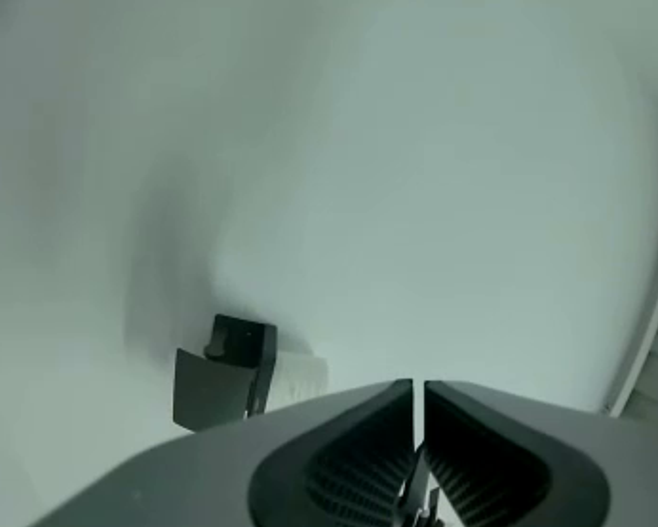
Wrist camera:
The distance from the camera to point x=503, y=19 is 38.5 cm.
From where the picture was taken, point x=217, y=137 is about 40.1 cm away.
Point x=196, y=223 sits 42.7 cm from the camera.
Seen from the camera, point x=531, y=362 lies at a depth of 63.3 cm.
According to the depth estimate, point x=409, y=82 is 41.0 cm from the camera.
